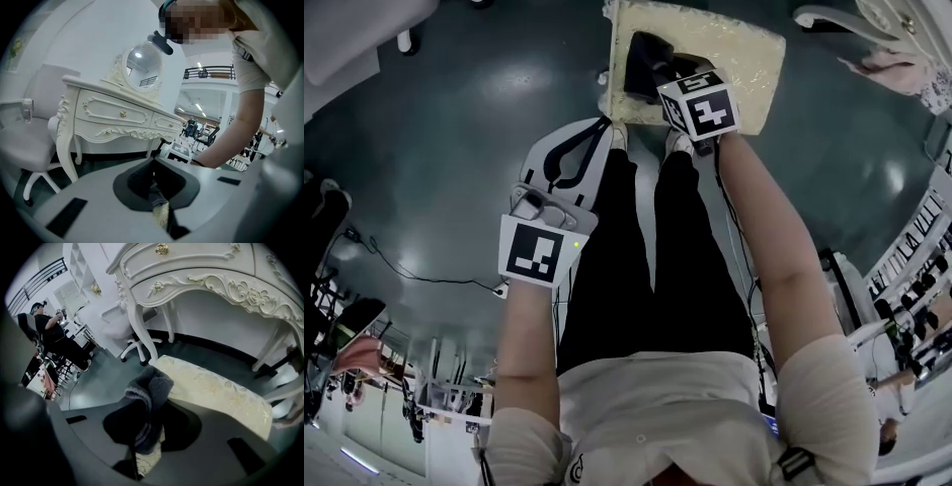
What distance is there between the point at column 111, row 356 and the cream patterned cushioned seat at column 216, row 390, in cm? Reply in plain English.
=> roughly 123.2 centimeters
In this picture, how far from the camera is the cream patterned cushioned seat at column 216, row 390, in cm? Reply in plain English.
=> About 9.4 centimeters.
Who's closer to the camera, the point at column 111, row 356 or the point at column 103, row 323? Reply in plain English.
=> The point at column 103, row 323 is the nearer one.
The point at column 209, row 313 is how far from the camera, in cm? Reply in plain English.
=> Roughly 40.4 centimeters from the viewpoint.
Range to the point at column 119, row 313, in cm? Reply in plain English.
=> 74.1 centimeters or so.
